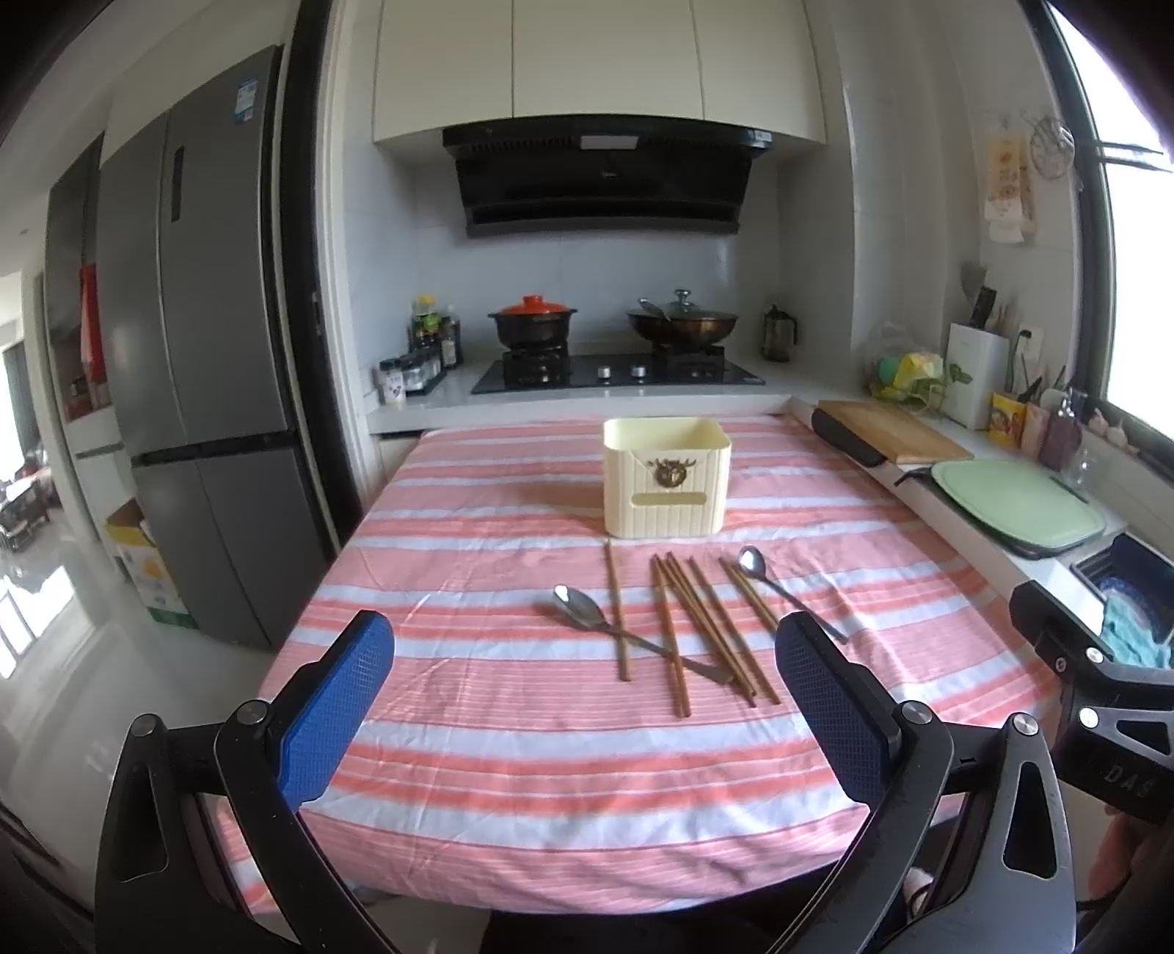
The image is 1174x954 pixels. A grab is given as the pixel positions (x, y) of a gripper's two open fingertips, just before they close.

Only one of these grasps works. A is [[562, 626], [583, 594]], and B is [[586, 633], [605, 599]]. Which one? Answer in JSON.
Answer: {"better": "A", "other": "slips"}

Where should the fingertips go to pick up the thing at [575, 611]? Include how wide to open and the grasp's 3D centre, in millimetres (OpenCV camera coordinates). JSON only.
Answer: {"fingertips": [[557, 627], [590, 591]], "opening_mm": 63, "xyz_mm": [-9, 126, 453]}

